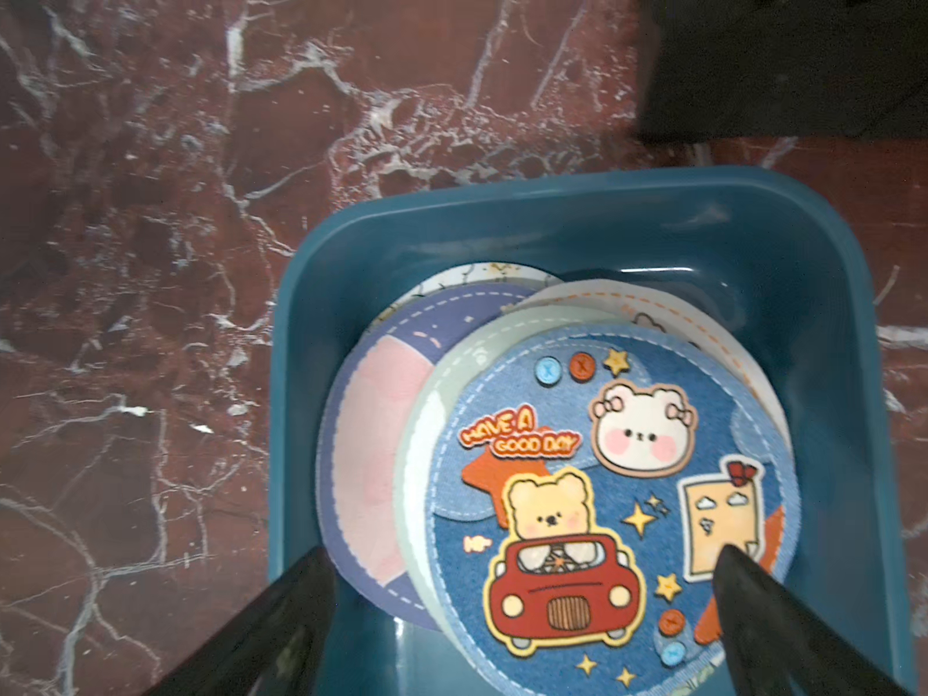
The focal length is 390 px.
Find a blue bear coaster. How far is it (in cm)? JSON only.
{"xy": [613, 462], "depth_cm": 19.4}
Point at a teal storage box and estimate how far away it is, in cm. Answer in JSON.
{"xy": [725, 235], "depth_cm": 18.6}
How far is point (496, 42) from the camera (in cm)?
25.0
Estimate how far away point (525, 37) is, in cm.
24.8
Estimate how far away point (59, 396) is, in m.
0.273
